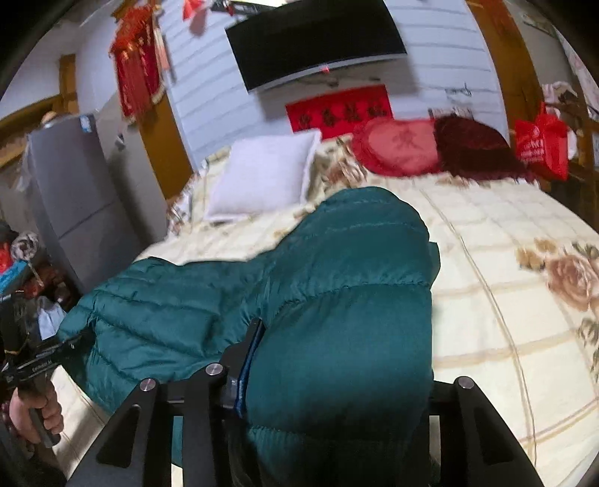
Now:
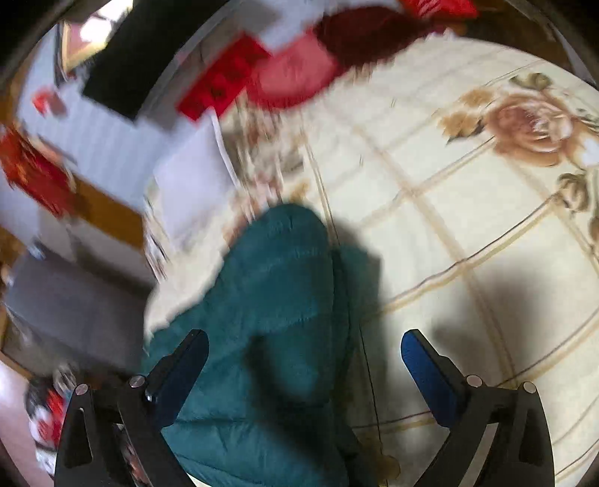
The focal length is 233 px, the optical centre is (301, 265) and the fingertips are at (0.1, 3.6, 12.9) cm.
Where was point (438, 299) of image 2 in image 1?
[495, 368]
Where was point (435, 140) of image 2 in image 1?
[510, 261]
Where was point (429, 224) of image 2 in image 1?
[494, 314]
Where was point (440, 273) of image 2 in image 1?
[498, 349]
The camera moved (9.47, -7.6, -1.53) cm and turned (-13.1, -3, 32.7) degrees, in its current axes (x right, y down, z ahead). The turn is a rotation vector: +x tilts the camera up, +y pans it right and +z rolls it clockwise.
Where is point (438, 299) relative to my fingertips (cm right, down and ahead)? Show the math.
In image 1: (495, 368)
Lens distortion: too large to triangulate
Depth ~ 15.5 cm
Right of the camera ~ 10.6 cm
Down from the camera ~ 2.6 cm
Offset = (right, down, depth) - fingertips = (10.6, 2.6, 15.5) - (0.1, 3.6, 12.9) = (10.5, -1.0, 2.6) cm
Between the fingers? no
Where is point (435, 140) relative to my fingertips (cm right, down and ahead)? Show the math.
In image 1: (510, 261)
Lens distortion: too large to triangulate
Depth ~ 21.4 cm
Right of the camera ~ 16.0 cm
Down from the camera ~ -15.1 cm
Offset = (right, down, depth) - fingertips = (16.0, -15.1, 21.4) - (0.1, 3.6, 12.9) = (15.9, -18.7, 8.5) cm
Between the fingers? no
